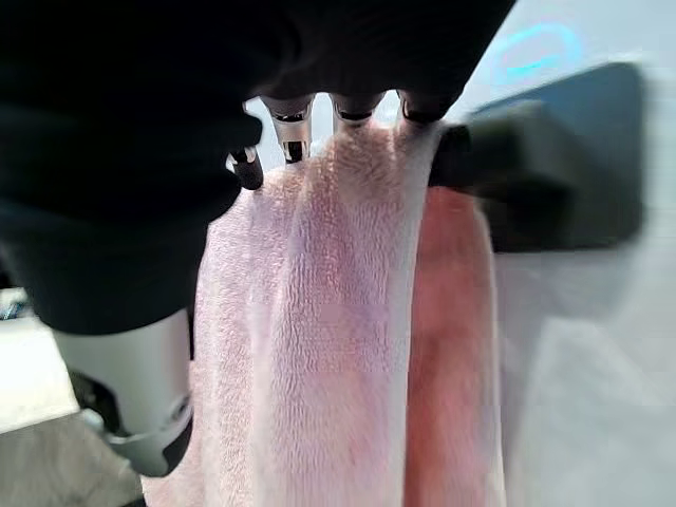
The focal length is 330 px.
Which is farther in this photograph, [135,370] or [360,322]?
[360,322]

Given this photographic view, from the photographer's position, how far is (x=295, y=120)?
12.5cm

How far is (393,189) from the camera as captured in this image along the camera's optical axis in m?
0.116

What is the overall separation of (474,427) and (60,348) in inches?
5.52

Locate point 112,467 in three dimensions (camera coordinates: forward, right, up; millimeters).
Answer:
(434, -273, -258)

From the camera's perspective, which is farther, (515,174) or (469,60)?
(515,174)

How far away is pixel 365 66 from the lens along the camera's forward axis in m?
0.080

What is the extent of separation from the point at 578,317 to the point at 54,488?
0.552 m

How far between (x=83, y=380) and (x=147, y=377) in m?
0.011

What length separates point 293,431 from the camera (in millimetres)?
118

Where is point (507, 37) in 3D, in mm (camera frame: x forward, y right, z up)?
(198, 110, 137)

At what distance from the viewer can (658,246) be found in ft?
0.374

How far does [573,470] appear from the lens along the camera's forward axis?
12.7 centimetres

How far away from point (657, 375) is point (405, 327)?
0.092 m

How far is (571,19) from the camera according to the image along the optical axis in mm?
175

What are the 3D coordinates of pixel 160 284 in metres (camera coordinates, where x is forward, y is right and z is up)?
(0.058, -0.028, -0.003)

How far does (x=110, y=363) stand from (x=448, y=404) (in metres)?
0.125

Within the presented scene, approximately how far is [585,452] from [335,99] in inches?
6.35

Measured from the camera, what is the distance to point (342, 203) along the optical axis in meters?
0.118

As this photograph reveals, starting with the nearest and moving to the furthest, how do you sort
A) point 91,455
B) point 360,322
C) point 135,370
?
point 135,370 < point 360,322 < point 91,455

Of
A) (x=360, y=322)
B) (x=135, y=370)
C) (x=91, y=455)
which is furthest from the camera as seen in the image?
(x=91, y=455)

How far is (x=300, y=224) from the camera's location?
12.1 cm

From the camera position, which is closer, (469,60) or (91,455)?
(469,60)
